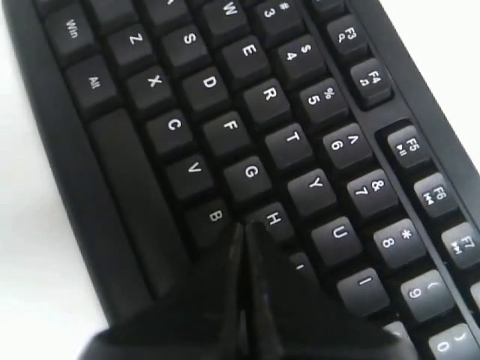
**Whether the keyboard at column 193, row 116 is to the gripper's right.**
no

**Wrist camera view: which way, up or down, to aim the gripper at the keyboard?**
up

